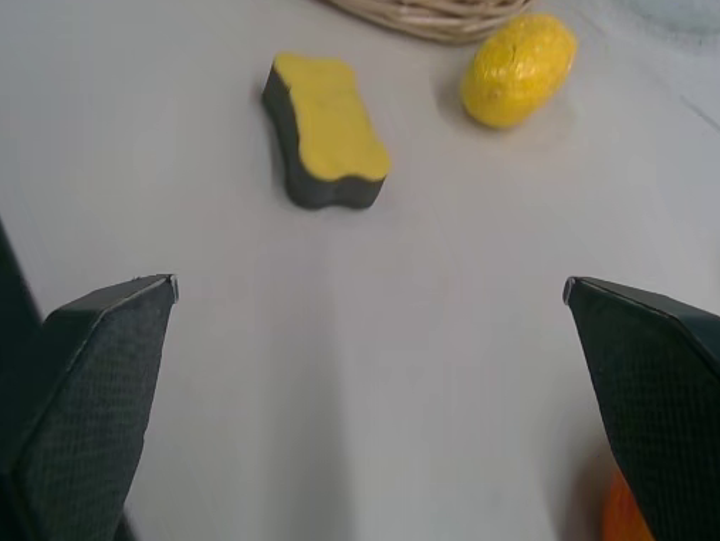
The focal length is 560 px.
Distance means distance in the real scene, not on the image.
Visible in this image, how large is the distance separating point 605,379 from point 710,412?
0.025 meters

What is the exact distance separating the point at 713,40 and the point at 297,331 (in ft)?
1.485

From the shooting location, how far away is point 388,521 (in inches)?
5.92

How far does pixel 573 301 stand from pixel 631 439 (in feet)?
0.090

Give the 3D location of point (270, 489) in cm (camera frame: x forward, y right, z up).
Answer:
(14.6, -2.3, -5.7)

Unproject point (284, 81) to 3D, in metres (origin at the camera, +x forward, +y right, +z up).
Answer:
(0.209, -0.029, 0.072)

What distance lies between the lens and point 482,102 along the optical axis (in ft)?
0.836

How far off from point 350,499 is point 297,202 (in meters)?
0.104

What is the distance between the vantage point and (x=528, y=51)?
246 millimetres

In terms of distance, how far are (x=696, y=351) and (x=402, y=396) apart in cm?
11.1

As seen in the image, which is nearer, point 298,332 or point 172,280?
point 172,280

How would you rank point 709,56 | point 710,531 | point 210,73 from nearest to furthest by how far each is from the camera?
point 710,531 < point 210,73 < point 709,56

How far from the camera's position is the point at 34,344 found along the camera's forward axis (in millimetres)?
65

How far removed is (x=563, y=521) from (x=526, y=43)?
19.2 cm

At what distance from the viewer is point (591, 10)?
41.2 centimetres

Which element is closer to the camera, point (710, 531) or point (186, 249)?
point (710, 531)

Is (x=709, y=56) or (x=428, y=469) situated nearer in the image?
(x=428, y=469)

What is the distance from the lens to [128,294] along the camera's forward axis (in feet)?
0.269

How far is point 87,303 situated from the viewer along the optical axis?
0.077 m

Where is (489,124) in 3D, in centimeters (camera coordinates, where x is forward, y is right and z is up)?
(26.6, 6.1, 6.9)

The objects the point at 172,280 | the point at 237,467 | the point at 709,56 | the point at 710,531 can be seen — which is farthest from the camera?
the point at 709,56

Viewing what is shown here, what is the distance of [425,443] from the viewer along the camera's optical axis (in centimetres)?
16.7

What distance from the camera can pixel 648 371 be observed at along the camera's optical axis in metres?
0.080
